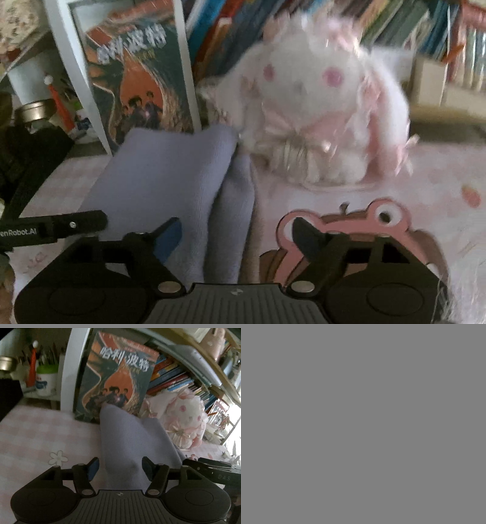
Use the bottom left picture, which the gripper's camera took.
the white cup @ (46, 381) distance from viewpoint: 27 centimetres
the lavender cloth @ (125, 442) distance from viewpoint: 18 centimetres
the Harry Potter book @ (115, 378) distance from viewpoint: 23 centimetres
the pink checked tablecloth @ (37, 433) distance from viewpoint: 20 centimetres
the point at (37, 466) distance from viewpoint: 15 centimetres
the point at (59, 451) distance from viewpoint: 19 centimetres
